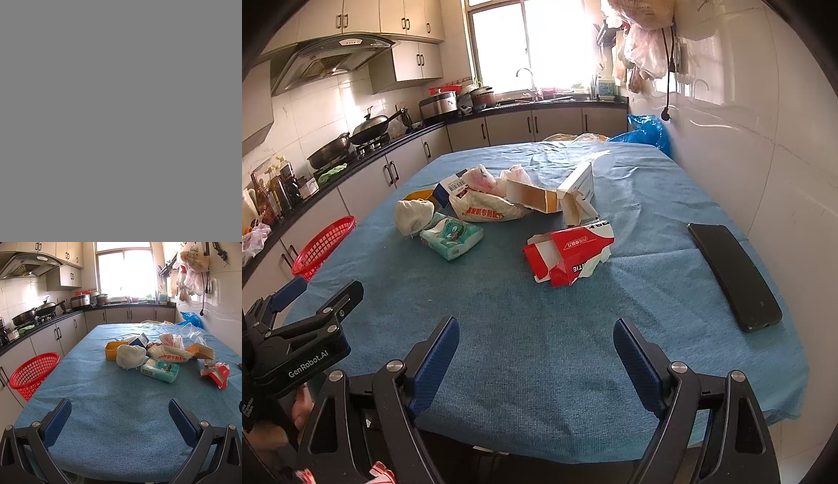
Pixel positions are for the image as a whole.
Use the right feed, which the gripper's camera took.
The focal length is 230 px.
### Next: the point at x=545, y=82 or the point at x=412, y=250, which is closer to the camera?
point at x=412, y=250

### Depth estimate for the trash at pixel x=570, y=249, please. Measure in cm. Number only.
21.3

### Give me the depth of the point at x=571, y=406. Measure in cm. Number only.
13.2

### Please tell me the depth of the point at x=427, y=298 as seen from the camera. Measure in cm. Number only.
22.0

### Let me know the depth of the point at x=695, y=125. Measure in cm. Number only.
49.1

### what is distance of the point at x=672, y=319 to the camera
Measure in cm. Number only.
17.2

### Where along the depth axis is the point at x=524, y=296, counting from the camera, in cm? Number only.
21.2

